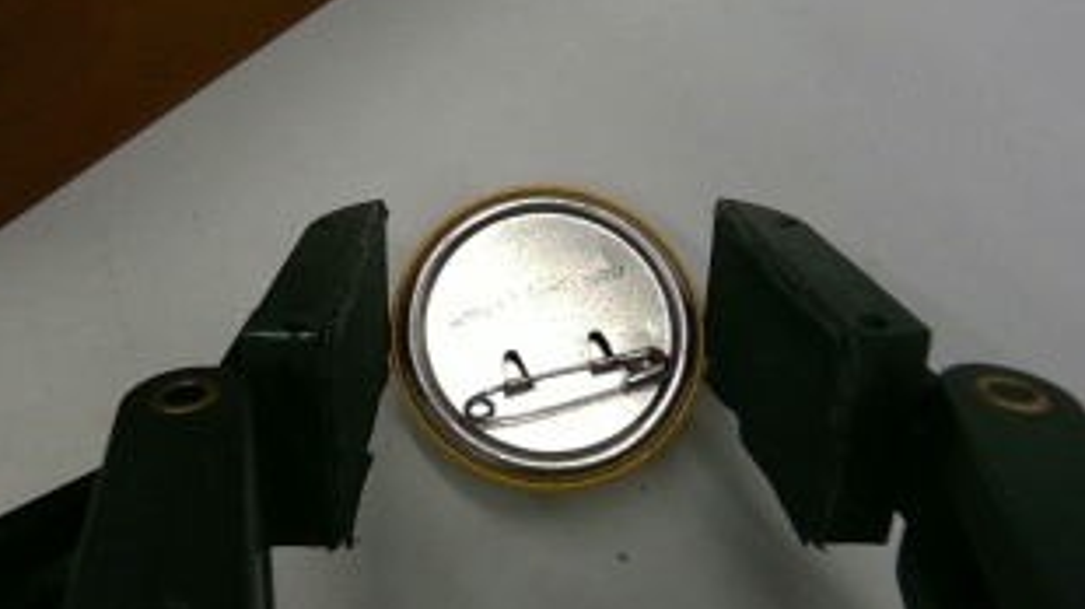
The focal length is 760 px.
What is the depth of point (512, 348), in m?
0.091
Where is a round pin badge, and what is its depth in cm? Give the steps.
Pixel: (544, 323)
Opposite edges: (397, 339), (698, 339)
Span in pixels = 698 − 397 = 301 px
Physical span ≈ 3.6 cm
Distance from the camera = focal length × physical span ÷ span in pixels = 760 × 3.6 ÷ 301 = 9.1 cm
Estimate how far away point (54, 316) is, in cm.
12.3
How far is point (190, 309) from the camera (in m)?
0.122
